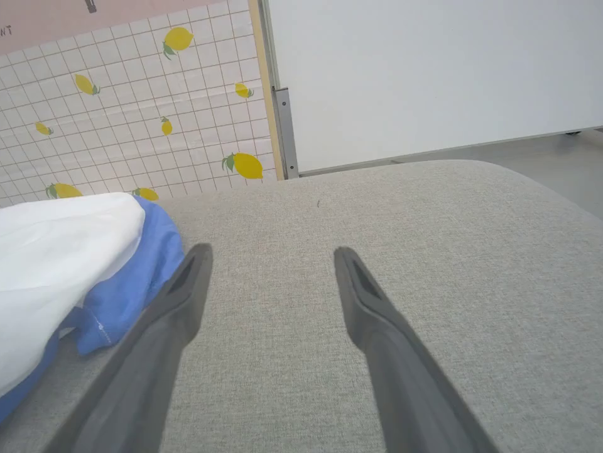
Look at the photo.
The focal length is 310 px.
Let me know the depth of point (363,63). Answer in mm. 985 mm, roughly.
Please tell me whether point (442,85) or point (106,330) is farther from the camera. That would be point (442,85).
Between point (441,106) and point (510,99), how far is it in mm? Straight line: 232 mm.
